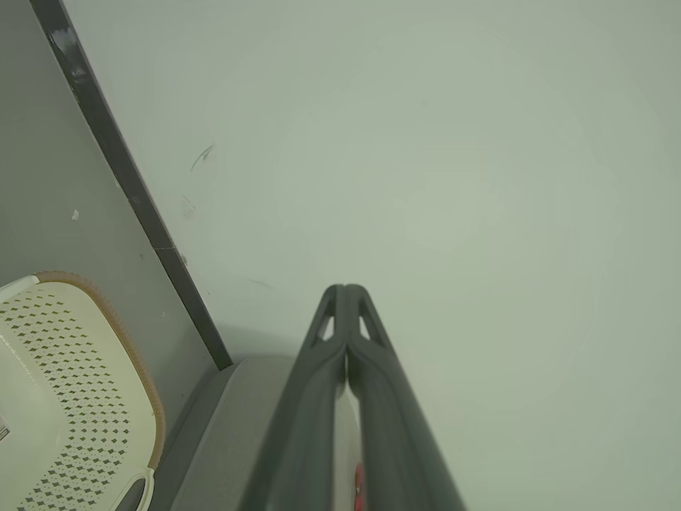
The spot at <133, 98> has a depth from the camera of 526 millimeters.
The spot at <522, 101> has a depth from the camera of 442 millimeters.
The spot at <66, 131> has a depth from the camera of 513 millimeters.
The spot at <173, 451> has a depth from the camera of 614 millimeters.
The spot at <450, 116> has a depth from the camera of 470 millimeters.
The spot at <145, 115> has a depth from the camera of 538 millimeters.
The distance from the camera to the spot at <410, 241> comes out to 588 millimeters.
The Euclidean distance from the spot at <145, 115> to the spot at <66, 131> measures 113 millimeters.
